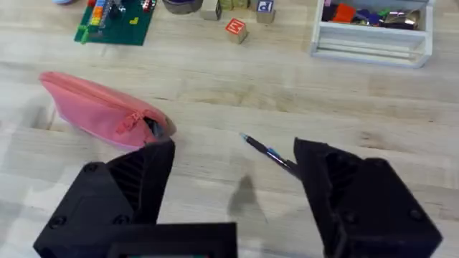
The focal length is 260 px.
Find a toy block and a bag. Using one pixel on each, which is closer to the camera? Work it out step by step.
Toy block: at (237, 28), depth ≈ 48.3 cm
Bag: at (115, 117), depth ≈ 40.8 cm
Compare the depths: 40.8 < 48.3
Closer: bag
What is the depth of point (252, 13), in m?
0.526
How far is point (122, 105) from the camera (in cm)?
39.7
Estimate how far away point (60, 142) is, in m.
0.490
